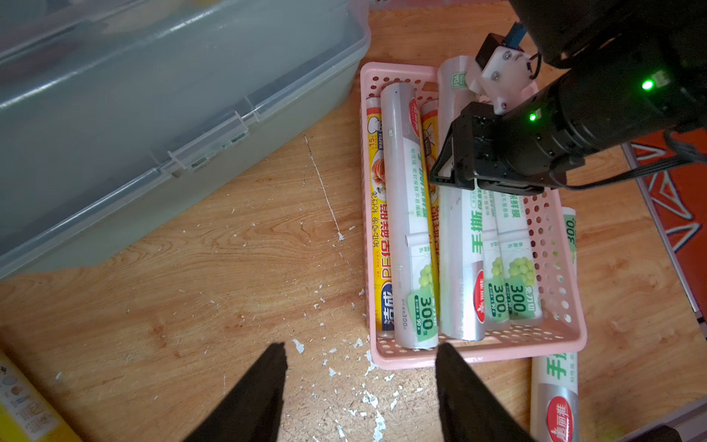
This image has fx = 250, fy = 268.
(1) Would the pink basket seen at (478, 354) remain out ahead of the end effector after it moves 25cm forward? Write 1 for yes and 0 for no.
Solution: 0
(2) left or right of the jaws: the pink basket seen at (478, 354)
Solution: Right.
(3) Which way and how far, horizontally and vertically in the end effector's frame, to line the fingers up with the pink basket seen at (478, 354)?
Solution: Right by 12.8cm and down by 15.4cm.
